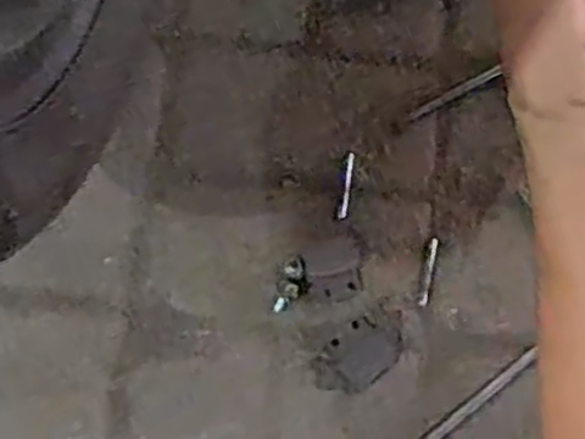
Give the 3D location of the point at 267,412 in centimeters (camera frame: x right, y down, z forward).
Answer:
(-1.8, 13.7, 61.0)

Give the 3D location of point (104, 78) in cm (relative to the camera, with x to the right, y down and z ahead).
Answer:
(-13.9, -10.5, 64.4)

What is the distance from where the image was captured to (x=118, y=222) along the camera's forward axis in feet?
2.084

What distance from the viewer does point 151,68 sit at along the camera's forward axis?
25.97 inches

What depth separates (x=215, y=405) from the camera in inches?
24.08

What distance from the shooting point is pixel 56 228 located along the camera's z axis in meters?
0.631

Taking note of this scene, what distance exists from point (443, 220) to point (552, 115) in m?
0.364

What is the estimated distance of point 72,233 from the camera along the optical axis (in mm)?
632

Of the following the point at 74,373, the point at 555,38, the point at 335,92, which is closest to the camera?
the point at 555,38

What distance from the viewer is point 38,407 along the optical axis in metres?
0.604

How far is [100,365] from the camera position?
0.611 meters

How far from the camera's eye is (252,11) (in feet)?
2.233

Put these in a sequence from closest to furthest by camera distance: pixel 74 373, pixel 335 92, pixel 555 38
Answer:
pixel 555 38
pixel 74 373
pixel 335 92

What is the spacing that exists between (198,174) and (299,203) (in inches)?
3.10

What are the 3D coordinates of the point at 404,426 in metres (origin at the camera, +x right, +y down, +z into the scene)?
(0.079, 0.147, 0.605)

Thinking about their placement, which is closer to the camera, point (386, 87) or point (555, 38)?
point (555, 38)

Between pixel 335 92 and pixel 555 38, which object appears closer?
pixel 555 38

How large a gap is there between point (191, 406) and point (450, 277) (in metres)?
0.209

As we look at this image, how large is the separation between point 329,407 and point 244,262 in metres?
0.122

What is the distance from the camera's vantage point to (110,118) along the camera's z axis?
641 millimetres

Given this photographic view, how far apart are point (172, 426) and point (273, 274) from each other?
128mm

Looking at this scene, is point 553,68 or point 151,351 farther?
point 151,351

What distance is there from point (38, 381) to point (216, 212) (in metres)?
0.172
